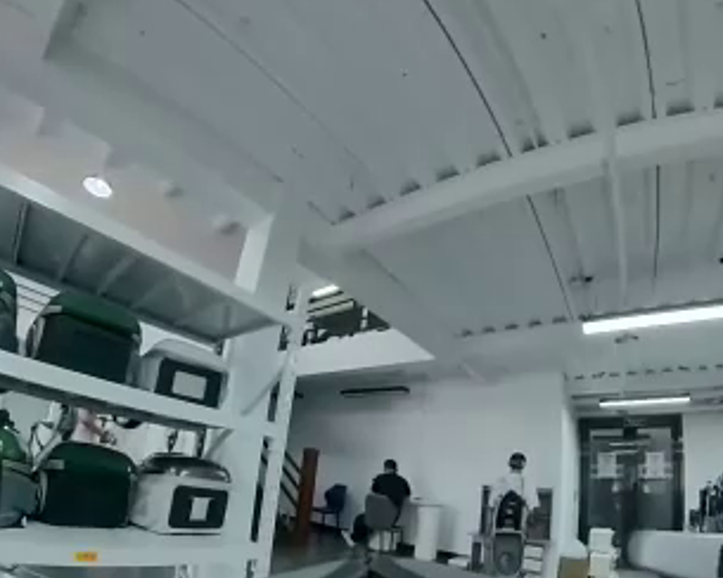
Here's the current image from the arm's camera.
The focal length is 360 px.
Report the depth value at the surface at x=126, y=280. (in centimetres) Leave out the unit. 119.3
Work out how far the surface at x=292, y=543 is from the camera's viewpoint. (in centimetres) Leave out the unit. 357.5
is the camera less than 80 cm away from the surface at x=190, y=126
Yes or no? No
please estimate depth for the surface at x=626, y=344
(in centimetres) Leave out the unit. 338.8
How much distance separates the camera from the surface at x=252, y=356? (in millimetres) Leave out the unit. 1536
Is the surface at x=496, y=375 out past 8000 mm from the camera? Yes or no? No
